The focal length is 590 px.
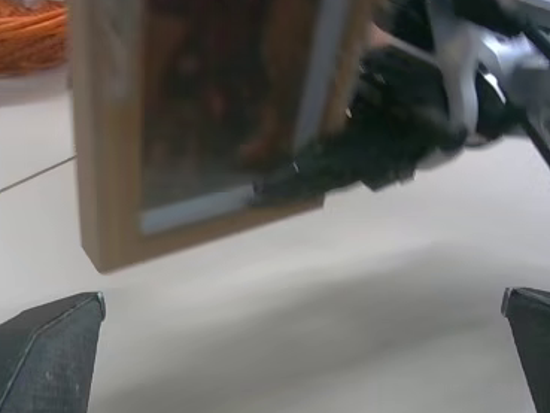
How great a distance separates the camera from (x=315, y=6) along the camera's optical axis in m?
0.216

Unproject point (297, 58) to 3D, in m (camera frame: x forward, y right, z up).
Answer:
(0.224, 0.008, 0.054)

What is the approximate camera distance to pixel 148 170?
0.696ft

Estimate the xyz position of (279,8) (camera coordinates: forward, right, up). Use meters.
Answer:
(0.210, 0.001, 0.068)

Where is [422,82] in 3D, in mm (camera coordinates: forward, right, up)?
(260, 62, 52)

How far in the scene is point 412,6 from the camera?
239 millimetres

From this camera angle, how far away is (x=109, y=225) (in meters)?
0.214

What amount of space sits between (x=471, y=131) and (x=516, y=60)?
4.8 cm

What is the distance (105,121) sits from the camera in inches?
7.39

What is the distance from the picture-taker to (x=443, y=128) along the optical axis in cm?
26.8

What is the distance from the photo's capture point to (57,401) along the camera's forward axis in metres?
0.074

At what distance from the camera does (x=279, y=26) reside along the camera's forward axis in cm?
21.3

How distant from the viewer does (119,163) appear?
201 millimetres

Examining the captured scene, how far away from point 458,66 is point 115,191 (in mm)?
149
